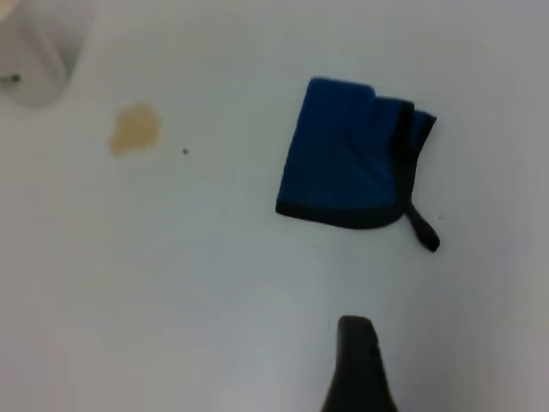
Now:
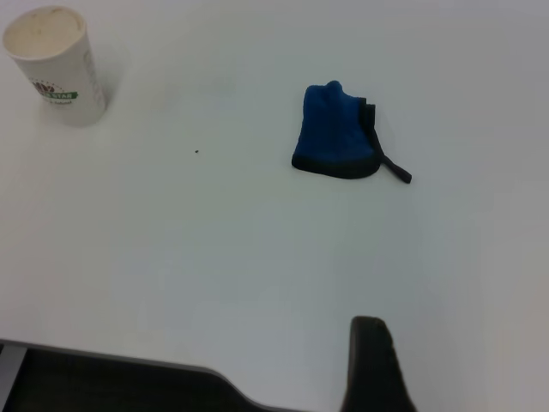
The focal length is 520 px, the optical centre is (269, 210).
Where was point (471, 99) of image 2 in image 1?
out of view
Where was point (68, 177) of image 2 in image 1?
[19, 183]
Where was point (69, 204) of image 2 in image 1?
[20, 225]
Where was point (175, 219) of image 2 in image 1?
[154, 255]
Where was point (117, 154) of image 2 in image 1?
[82, 153]
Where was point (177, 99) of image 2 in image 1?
[161, 70]
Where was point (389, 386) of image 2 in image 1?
on the gripper
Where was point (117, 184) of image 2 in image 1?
[80, 199]
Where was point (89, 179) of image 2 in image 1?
[45, 189]
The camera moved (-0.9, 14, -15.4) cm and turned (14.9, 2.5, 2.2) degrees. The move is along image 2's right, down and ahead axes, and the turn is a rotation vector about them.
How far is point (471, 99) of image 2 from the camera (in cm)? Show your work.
Match in image 1: out of view, so can't triangulate
Estimated depth ≈ 62.0 cm
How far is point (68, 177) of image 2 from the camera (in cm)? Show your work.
Match in image 1: (19, 183)
Lens distortion: small
Without the rotation = (19, 183) rotated by (-14.9, -2.5, -2.2) degrees = (-14, 331)
Disparity in y = 331 - 177 = 154 px
Pixels from centre = 331 - 210 = 121 px
Depth = (focal length * move down - pixels from centre * move ahead) / disparity = (520 * 14 - 121 * (-15.4)) / 154 = (7280 - (-1863.4)) / 154 = 9143.4 / 154 = 59.4 cm
